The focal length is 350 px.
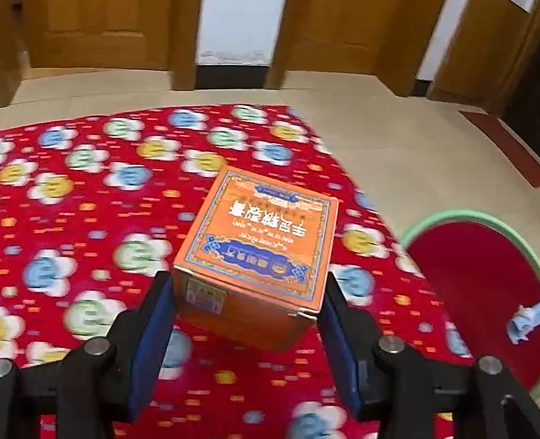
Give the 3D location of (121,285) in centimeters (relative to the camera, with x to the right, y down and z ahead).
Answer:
(-9.9, 4.6, 21.5)

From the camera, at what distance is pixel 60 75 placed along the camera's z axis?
136.1 cm

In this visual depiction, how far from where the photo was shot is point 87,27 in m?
1.277

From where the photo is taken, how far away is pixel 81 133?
0.305 meters

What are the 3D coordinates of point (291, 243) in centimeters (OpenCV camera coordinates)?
(0.7, 0.7, 10.6)

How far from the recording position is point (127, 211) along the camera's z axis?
0.845ft

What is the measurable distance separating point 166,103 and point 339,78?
1.049 meters

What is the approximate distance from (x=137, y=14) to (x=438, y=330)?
1623 mm

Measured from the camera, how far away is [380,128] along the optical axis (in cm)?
157.9

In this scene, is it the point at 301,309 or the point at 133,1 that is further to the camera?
the point at 133,1

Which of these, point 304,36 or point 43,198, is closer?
point 43,198

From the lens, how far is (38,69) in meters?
1.367

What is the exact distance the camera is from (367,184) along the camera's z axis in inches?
49.46

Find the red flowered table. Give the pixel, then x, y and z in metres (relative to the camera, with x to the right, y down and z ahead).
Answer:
[29,269], at (-0.170, 0.040, 0.202)

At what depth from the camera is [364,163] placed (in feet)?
4.439

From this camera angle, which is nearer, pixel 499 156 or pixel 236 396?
pixel 236 396

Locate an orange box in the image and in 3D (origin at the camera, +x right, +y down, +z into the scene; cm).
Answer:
[262, 255], at (-0.2, 1.1, 10.2)

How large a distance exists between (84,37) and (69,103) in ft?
1.267

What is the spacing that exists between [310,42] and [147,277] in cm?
180.8

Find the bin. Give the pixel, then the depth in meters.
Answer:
[472, 278], 0.418 meters
